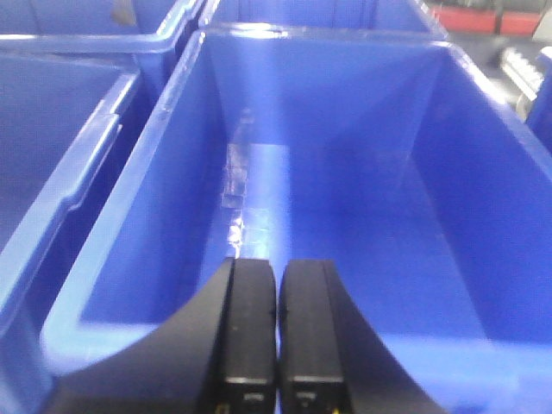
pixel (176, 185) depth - 405 mm.
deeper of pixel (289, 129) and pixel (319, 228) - Pixel (289, 129).
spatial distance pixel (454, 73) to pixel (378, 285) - 280 mm.
